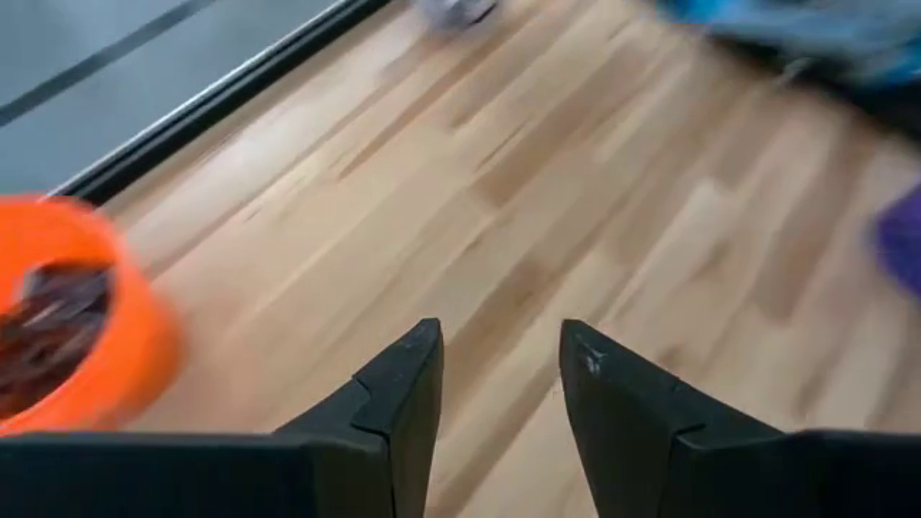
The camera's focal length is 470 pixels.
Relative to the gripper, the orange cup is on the left.
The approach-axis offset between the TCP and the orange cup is 7.7 inches.
